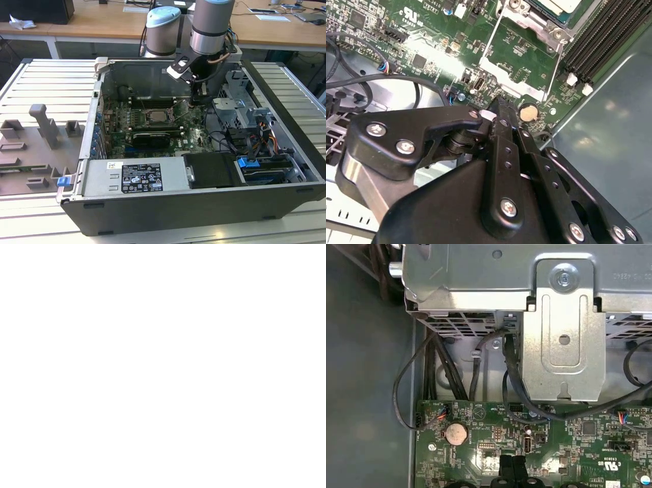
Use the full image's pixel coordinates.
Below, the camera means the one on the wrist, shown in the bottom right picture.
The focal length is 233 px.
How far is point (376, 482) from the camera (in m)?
0.16
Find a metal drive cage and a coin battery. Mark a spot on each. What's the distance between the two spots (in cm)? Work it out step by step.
Metal drive cage: pixel (561, 329), depth ≈ 13.6 cm
Coin battery: pixel (456, 432), depth ≈ 21.3 cm
Gap across the image ≈ 10.9 cm
Depth gap = 21.3 - 13.6 = 7.7 cm
Total distance = sqrt(gap across the image^2 + depth gap^2) = sqrt(10.9^2 + 7.7^2) = 13.3 cm
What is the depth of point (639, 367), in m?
0.23
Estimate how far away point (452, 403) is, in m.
0.22
